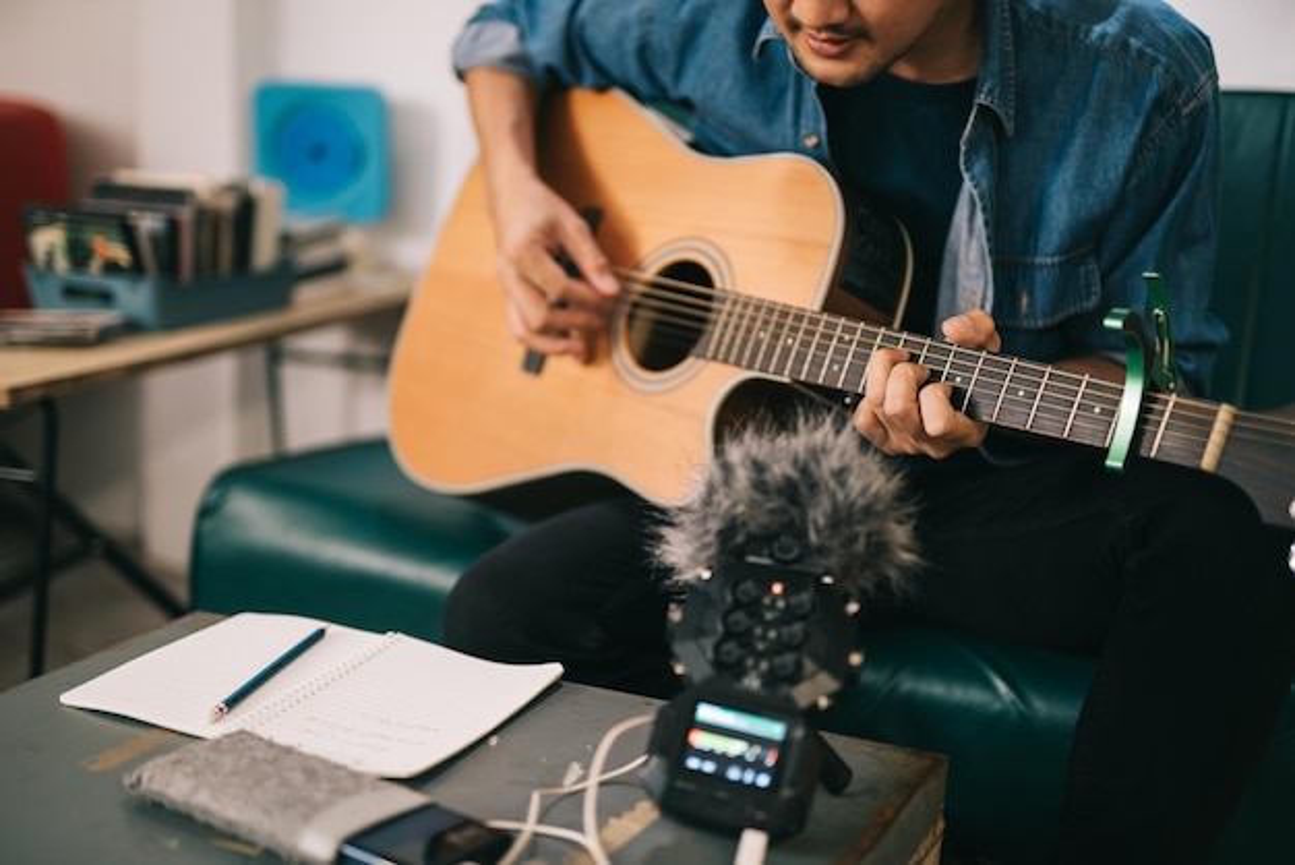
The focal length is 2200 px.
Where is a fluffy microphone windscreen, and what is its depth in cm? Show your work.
Location: (799, 505)
Endpoints: (675, 508), (913, 510)
Apparent size = √((913 - 675)² + (510 - 508)²) = 238 px
Actual size ≈ 11.0 cm
Distance = focal length × actual size / apparent size = 2200 × 11.0 / 238 = 101.7 cm
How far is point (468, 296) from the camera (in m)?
1.65
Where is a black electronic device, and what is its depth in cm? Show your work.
Location: (735, 760)
Endpoints: (652, 741), (847, 772)
Apparent size = √((847 - 652)² + (772 - 741)²) = 197 px
Actual size ≈ 8.9 cm
Distance = focal length × actual size / apparent size = 2200 × 8.9 / 197 = 99.4 cm
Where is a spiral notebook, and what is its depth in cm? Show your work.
Location: (321, 692)
Endpoints: (61, 696), (557, 679)
Apparent size = √((557 - 61)² + (696 - 679)²) = 496 px
Actual size ≈ 25.6 cm
Distance = focal length × actual size / apparent size = 2200 × 25.6 / 496 = 113.5 cm
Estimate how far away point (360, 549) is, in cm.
157.4
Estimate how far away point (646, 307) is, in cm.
152.5
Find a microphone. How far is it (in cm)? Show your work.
Location: (772, 615)
Endpoints: (718, 826), (822, 412)
Apparent size = √((822 - 718)² + (826 - 412)²) = 427 px
Actual size ≈ 19.5 cm
Distance = focal length × actual size / apparent size = 2200 × 19.5 / 427 = 100.5 cm
